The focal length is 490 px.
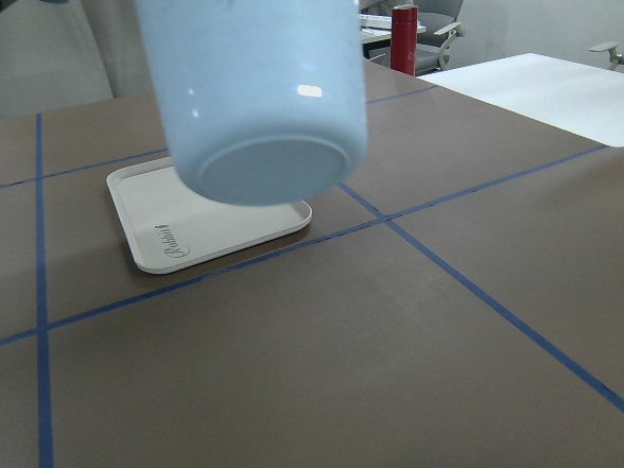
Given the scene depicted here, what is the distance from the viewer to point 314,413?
378 mm

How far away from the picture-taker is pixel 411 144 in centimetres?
80.1

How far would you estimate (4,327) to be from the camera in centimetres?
48.7

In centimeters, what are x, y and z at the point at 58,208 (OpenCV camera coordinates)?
(-36.2, -3.7, 69.8)

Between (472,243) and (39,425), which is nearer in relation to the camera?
(39,425)

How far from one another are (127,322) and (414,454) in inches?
11.68

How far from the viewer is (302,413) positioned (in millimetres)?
379

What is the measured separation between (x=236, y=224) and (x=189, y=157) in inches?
16.43

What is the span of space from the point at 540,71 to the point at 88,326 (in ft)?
4.688

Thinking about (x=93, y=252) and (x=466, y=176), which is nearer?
(x=93, y=252)

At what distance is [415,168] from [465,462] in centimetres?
46.9

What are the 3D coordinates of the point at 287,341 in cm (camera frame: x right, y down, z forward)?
(-2.3, 9.7, 44.5)

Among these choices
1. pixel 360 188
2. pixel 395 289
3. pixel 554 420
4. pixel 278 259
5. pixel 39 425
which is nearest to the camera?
pixel 554 420

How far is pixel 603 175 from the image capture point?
26.27 inches

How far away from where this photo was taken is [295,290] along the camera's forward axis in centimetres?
50.6

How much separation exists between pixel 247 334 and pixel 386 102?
677 mm

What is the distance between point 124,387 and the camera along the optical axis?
41.2cm

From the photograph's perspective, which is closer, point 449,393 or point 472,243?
point 449,393

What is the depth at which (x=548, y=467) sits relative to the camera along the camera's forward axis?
1.080ft

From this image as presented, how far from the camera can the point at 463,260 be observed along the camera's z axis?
529mm

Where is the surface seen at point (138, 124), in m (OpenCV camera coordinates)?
(-0.349, -0.220, 0.985)

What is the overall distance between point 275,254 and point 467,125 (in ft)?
1.557

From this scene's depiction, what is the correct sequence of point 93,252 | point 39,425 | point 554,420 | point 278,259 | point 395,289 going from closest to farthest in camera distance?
point 554,420, point 39,425, point 395,289, point 278,259, point 93,252
